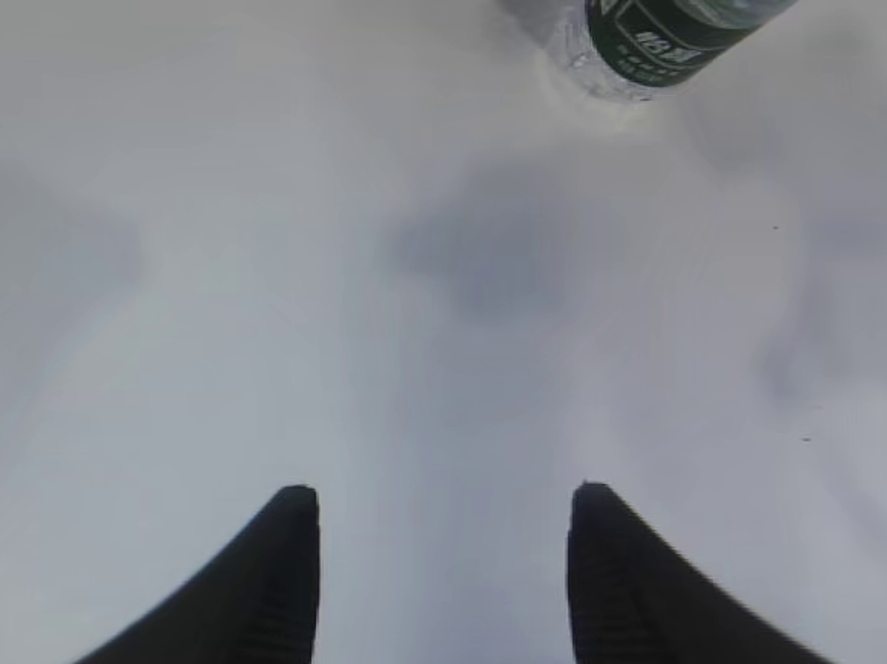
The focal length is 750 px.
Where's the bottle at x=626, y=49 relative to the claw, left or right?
Right.
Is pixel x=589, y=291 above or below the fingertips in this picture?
Above.
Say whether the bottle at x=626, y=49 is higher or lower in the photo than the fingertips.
Higher.
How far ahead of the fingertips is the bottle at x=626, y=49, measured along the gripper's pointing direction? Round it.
21 cm.
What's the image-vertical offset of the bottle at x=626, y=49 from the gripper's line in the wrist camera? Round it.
Up 7 cm.
